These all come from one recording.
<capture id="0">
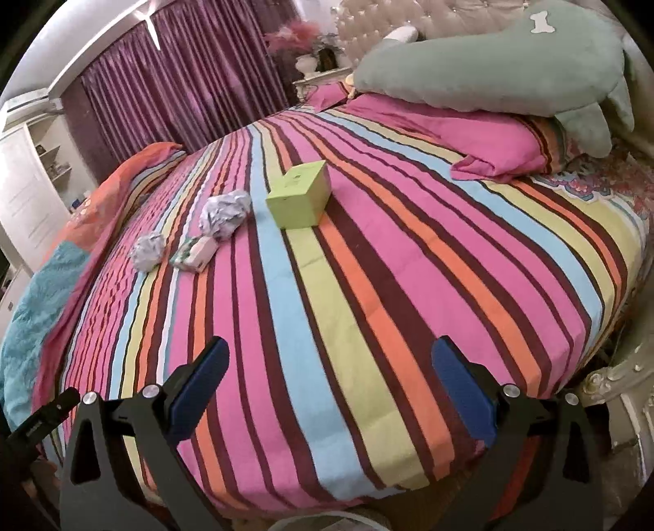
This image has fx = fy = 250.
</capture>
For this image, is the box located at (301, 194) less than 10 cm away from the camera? no
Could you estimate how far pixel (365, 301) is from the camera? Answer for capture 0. roughly 21 cm
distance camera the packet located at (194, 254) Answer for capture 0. roughly 30 cm
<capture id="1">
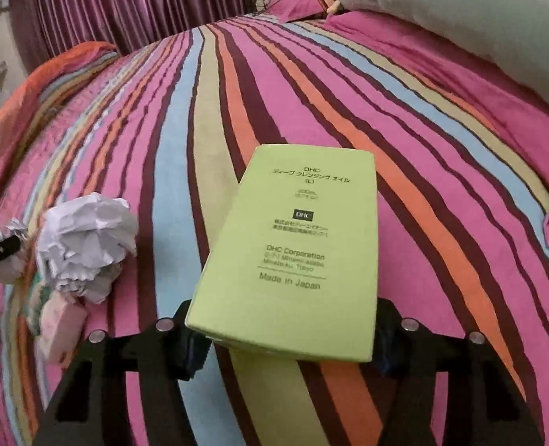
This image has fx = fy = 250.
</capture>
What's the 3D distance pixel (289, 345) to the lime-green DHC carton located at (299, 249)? roughly 3 cm
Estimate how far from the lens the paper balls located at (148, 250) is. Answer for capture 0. roughly 35 cm
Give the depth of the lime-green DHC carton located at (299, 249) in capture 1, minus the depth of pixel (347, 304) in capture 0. -13 cm
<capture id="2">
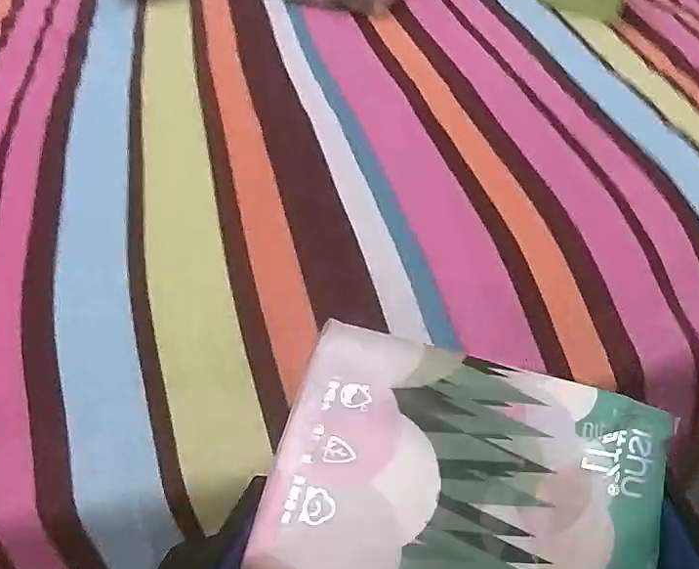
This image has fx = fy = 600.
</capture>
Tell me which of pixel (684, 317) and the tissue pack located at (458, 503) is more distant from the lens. pixel (684, 317)
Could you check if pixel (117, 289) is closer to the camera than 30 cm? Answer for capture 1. yes
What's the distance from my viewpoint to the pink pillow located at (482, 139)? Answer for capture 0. roughly 28 cm
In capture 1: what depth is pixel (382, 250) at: roughly 13 cm
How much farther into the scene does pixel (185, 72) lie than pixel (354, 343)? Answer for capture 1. roughly 29 cm
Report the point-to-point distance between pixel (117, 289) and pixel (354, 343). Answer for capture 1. roughly 15 cm
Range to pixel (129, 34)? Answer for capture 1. roughly 151 cm
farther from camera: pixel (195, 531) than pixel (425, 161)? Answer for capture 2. no
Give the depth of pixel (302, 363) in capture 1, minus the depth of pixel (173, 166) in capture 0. -101 cm
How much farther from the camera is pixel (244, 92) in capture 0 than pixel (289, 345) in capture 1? 198 cm
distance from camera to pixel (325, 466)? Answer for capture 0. roughly 13 cm
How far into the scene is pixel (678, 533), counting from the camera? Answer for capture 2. roughly 8 cm
